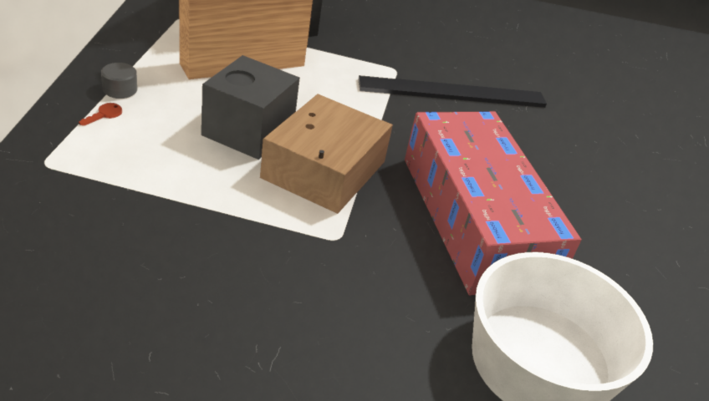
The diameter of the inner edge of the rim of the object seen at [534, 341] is 11.2 centimetres.
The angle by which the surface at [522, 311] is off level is 0°.
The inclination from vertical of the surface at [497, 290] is 11°.
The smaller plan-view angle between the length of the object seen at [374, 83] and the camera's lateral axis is 5°.
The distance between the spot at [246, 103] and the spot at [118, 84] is 14.3 centimetres.
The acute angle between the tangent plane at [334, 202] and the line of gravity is 1°.
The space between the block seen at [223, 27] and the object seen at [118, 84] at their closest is 5.3 centimetres.
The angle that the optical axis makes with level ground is 39°.
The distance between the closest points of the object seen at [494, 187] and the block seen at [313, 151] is 2.0 centimetres.
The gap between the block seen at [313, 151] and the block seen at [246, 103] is 1.5 centimetres.
